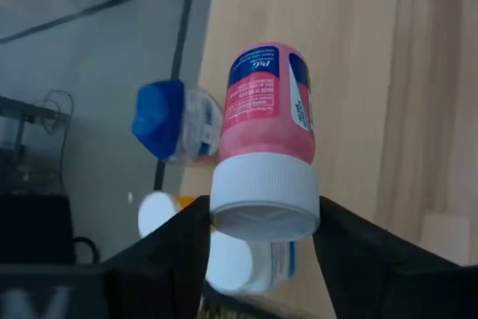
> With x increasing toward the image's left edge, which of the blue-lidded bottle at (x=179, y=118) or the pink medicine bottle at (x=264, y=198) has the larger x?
The blue-lidded bottle
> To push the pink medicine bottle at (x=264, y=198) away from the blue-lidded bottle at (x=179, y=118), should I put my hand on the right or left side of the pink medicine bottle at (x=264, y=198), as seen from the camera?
Left
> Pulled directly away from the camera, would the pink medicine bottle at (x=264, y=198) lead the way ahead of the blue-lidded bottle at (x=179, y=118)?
No
